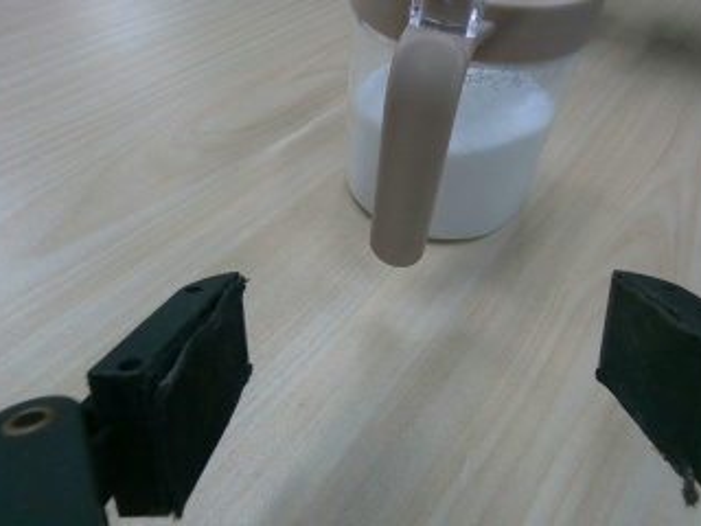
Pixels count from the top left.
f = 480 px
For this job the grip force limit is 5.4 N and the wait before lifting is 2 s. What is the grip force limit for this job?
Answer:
The grip force limit is 5.4 N.
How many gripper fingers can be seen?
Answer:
Two gripper fingers can be seen.
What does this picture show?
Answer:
A clear container of white powder or grains with a beige lid and handle stands on a light wood-grain surface, with two dark gripper fingers in front of it.
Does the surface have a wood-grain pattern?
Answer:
Yes, it does.
Please tell me whether the spot at (51,406) or the jar at pixel (461,165) is farther from the camera. Tell me briefly.
Answer:
That's the jar at pixel (461,165).
